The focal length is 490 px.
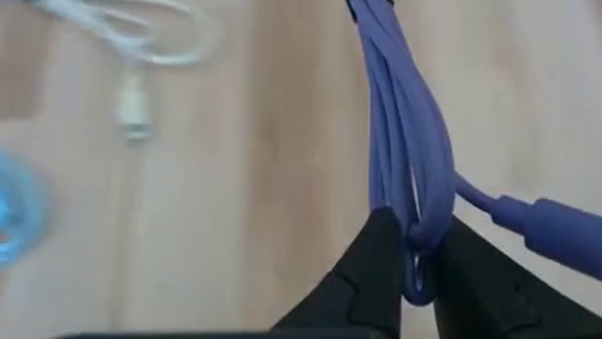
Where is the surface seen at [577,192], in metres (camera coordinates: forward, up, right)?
(0.199, -0.010, 0.121)

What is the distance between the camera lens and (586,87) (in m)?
0.215

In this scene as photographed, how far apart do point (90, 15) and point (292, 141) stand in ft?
0.364

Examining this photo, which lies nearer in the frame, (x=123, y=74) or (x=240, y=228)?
(x=240, y=228)

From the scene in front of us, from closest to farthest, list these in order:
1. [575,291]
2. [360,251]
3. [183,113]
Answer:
[360,251]
[575,291]
[183,113]

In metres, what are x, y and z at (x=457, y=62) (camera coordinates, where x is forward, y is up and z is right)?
(0.222, 0.051, 0.074)

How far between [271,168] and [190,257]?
4.7 cm

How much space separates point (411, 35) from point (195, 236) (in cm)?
13.3

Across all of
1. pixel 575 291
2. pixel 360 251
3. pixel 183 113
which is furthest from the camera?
pixel 183 113

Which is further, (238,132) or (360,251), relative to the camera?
(238,132)

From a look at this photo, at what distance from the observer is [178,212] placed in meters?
0.204

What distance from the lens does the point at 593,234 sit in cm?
9.2

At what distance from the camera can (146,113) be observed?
21.8 centimetres

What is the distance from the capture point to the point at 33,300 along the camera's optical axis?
196 mm

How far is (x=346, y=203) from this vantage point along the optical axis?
202 mm

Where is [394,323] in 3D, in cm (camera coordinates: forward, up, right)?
(6.2, -2.0, 1.2)

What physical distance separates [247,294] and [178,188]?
2.04 inches

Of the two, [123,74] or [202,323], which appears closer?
[202,323]

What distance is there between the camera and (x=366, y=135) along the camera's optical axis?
0.211 meters

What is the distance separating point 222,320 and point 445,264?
0.419 ft

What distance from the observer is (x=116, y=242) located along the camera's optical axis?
0.661 ft

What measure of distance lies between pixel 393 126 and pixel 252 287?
0.353 ft

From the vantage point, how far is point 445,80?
21.9cm
